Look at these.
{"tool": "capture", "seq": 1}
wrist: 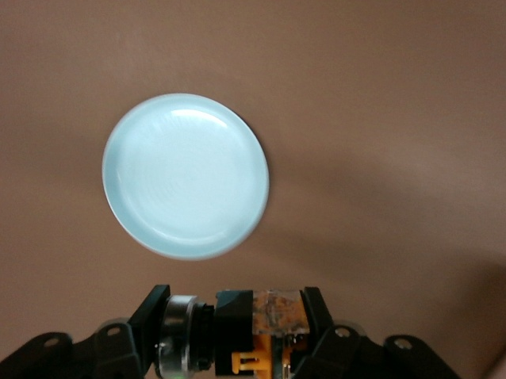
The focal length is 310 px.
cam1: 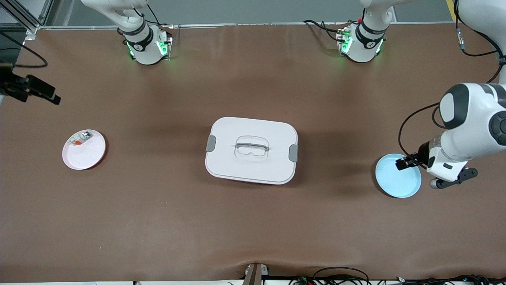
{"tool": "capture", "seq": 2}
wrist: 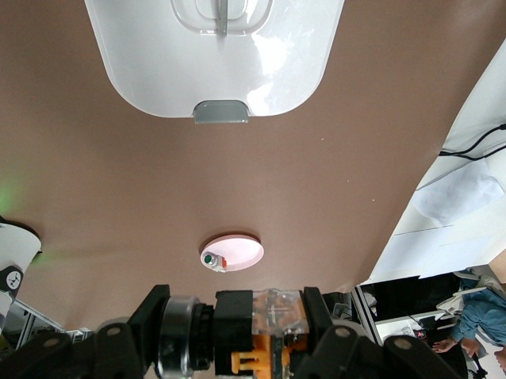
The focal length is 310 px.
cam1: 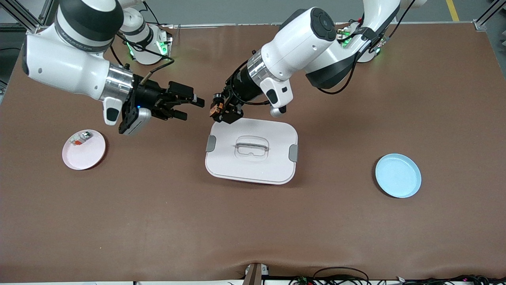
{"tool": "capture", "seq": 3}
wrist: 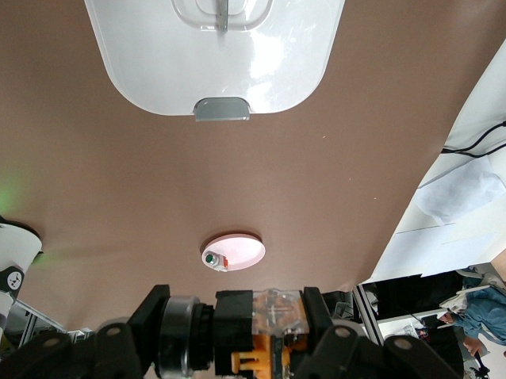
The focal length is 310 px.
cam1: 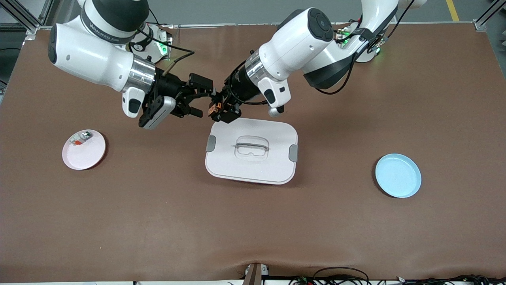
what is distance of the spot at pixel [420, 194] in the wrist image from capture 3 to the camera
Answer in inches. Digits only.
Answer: 32.8
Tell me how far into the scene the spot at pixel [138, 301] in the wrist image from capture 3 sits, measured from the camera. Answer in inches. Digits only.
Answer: 41.7
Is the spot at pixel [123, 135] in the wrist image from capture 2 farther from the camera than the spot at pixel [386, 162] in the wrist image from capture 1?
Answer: yes
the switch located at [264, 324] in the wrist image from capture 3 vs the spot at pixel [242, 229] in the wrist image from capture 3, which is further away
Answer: spot at pixel [242, 229] in the wrist image from capture 3
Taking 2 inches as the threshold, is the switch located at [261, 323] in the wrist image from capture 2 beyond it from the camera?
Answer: yes
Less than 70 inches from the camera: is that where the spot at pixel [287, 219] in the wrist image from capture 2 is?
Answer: yes
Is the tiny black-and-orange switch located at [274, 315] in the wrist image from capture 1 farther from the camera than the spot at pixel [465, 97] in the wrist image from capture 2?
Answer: no
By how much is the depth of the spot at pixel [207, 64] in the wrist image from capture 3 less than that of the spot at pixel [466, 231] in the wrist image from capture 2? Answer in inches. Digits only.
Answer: 28.8
